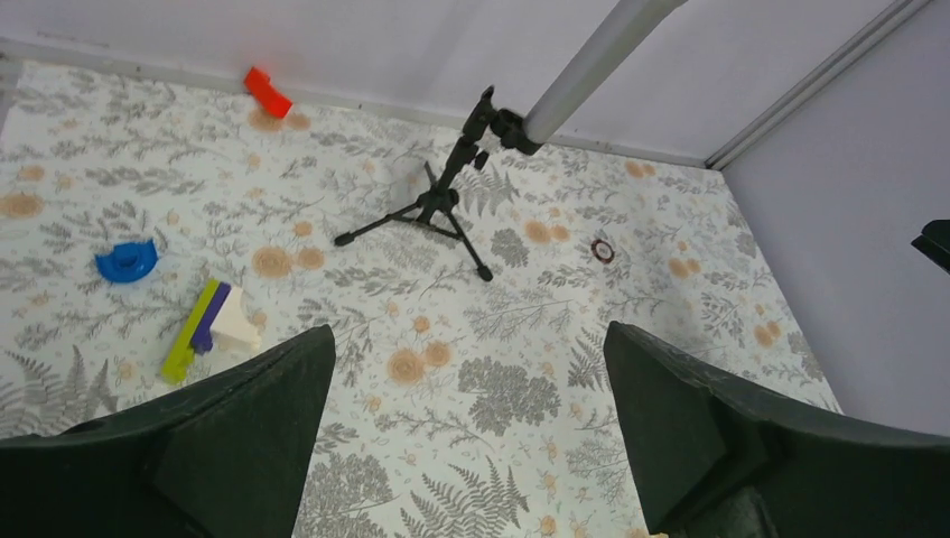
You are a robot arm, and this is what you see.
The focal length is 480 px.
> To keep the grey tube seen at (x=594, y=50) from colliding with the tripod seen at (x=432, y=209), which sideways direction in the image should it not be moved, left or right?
Left
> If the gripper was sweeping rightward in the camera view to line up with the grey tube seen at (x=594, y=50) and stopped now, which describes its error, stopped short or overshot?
Stopped short
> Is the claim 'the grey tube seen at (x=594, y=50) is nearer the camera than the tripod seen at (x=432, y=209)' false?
No
